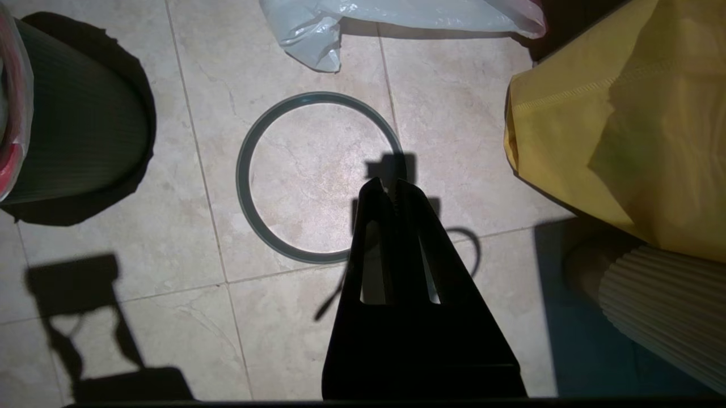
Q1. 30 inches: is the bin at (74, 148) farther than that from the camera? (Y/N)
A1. N.

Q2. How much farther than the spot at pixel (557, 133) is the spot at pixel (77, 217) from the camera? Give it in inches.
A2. 4.9 inches.

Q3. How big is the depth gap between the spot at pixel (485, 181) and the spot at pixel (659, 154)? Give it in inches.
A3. 8.6 inches.

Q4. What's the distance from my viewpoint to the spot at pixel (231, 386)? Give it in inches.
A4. 23.2 inches.

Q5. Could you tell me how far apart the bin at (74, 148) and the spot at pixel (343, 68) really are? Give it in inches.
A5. 13.9 inches.

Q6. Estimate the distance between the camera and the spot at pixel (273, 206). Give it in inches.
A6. 22.2 inches.

